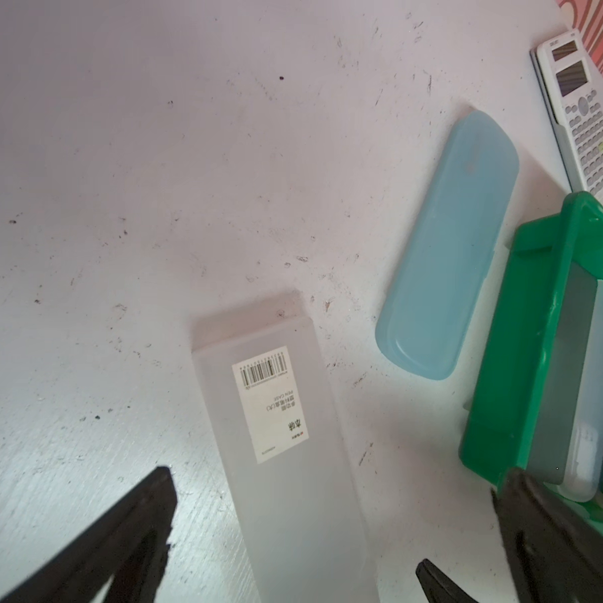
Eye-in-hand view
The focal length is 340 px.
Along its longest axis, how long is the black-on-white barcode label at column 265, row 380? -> roughly 0.062 metres
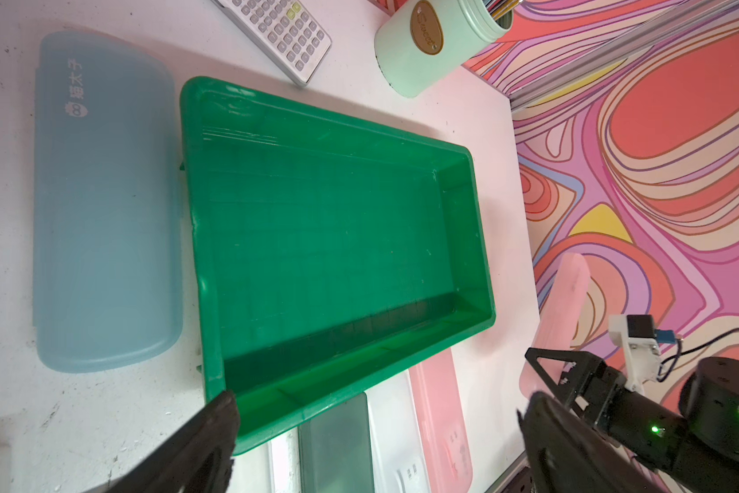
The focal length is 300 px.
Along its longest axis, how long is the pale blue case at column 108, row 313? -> roughly 0.217 metres
